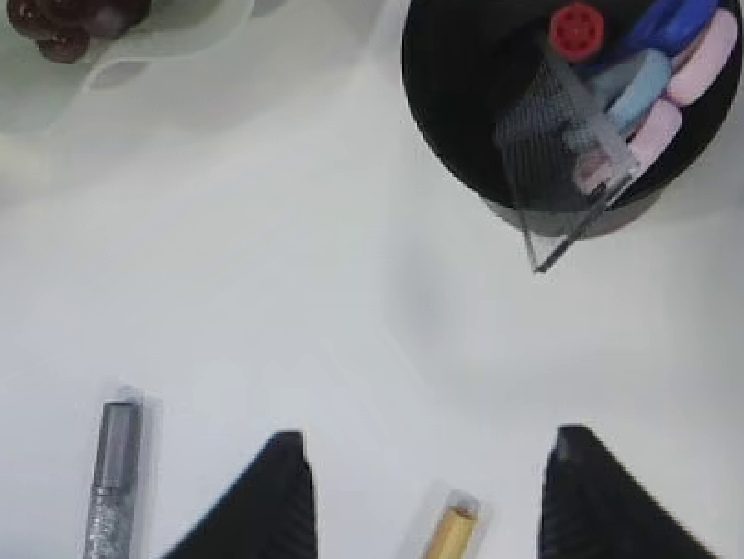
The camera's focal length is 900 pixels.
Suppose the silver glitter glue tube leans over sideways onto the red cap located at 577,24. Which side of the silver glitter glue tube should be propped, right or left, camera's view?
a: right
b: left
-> a
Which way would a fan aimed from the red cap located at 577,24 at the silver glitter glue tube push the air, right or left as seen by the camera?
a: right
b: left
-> b
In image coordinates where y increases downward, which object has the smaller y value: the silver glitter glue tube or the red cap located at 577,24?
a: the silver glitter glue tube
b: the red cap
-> b
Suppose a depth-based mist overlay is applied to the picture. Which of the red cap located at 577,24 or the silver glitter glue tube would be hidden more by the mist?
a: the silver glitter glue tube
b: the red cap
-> a
